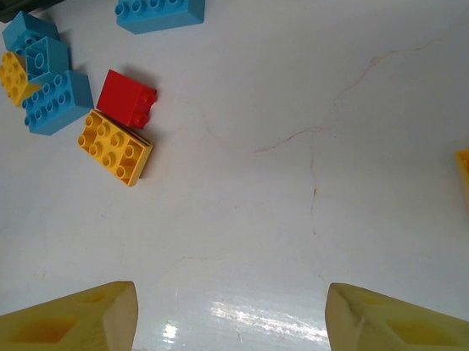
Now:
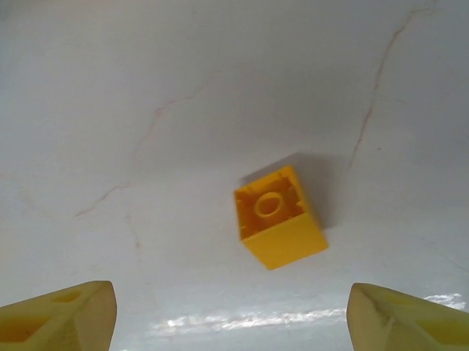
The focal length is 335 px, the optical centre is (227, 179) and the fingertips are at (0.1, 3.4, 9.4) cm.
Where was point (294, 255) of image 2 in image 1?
out of view
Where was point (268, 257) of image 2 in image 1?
out of view
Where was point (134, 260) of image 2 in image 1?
[307, 206]
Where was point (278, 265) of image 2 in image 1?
out of view
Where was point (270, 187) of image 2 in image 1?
out of view
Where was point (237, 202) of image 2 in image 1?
[462, 162]
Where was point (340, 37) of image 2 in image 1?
out of view
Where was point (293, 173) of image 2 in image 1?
out of view
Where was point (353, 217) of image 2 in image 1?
out of view
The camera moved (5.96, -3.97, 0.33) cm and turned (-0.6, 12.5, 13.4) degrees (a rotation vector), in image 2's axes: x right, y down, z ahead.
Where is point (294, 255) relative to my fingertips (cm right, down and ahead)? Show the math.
Match in image 1: out of view, so can't triangulate
Depth by eye ≈ 15.2 cm
Right of the camera = (x − centre x) × depth / focal length = (294 − 227) × 15.2 / 335 = 3.0 cm
Down from the camera = (y − centre y) × depth / focal length = (255 − 179) × 15.2 / 335 = 3.4 cm
Offset = (right, down, depth) − fingertips = (3.0, 3.4, 15.2) − (0.1, 3.4, 9.4) = (2.9, 0.0, 5.8) cm
Between the fingers? no
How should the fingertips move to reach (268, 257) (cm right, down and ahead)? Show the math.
Match in image 1: out of view, so can't triangulate
Depth by eye ≈ 15.0 cm
Right of the camera = (x − centre x) × depth / focal length = (268 − 227) × 15.0 / 335 = 1.8 cm
Down from the camera = (y − centre y) × depth / focal length = (257 − 179) × 15.0 / 335 = 3.5 cm
Offset = (right, down, depth) − fingertips = (1.8, 3.5, 15.0) − (0.1, 3.4, 9.4) = (1.7, 0.1, 5.6) cm
Between the fingers? no
